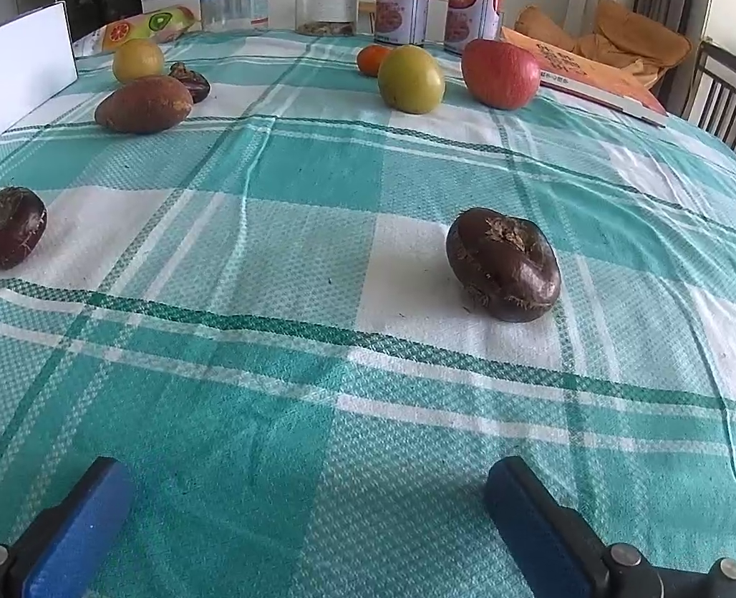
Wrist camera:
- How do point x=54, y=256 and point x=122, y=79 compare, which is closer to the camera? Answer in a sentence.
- For point x=54, y=256 versus point x=122, y=79, closer to the camera is point x=54, y=256.
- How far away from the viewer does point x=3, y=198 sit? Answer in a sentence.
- Measured from the camera, point x=3, y=198 is 0.153 m away.
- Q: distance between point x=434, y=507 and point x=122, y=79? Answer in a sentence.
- The distance from point x=434, y=507 to point x=122, y=79 is 0.414 m.
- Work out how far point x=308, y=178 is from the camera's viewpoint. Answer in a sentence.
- The estimated depth of point x=308, y=178 from the camera is 0.220 m.
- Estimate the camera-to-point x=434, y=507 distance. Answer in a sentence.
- Point x=434, y=507 sits 0.107 m from the camera.
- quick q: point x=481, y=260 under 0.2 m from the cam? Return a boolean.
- True
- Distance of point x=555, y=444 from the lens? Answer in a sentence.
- The range from the camera to point x=555, y=444 is 0.124 m.
